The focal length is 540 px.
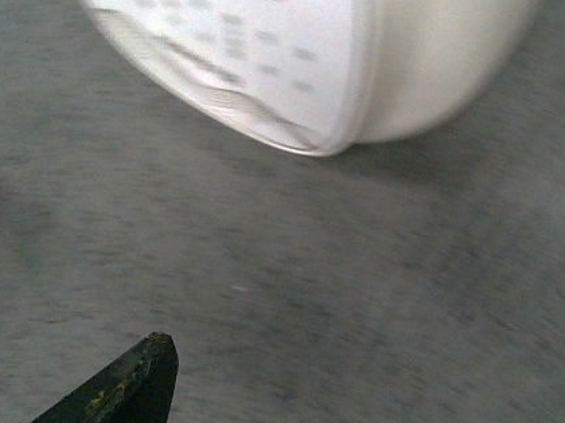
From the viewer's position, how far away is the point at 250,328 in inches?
9.35

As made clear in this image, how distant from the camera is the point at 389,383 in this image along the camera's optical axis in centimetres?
22.3

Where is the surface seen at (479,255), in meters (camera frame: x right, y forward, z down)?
(0.094, 0.247, 0.021)

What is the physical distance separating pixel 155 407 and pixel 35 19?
11.79 inches

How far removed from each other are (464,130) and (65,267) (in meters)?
0.210

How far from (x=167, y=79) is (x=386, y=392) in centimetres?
17.7

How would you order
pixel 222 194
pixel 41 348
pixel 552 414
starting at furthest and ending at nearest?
pixel 222 194
pixel 41 348
pixel 552 414

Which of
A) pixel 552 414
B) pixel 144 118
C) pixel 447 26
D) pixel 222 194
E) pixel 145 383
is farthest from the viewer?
pixel 144 118

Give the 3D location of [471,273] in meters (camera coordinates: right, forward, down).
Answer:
(0.089, 0.243, 0.029)

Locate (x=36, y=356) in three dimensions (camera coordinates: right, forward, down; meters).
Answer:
(-0.103, 0.236, 0.062)

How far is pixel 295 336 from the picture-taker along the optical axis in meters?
0.234

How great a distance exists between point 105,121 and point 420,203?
169mm

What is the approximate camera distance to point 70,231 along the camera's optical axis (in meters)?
0.263

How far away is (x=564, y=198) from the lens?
0.260 m

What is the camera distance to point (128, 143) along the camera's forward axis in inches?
11.26

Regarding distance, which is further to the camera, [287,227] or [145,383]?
[287,227]

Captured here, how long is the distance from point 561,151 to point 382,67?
147 millimetres

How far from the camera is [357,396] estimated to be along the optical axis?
221 mm

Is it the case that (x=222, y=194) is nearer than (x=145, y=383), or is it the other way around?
(x=145, y=383)

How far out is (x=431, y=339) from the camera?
23.0cm

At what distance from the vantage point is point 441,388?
220 mm

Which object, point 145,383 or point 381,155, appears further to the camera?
point 381,155

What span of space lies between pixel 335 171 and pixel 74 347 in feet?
0.474
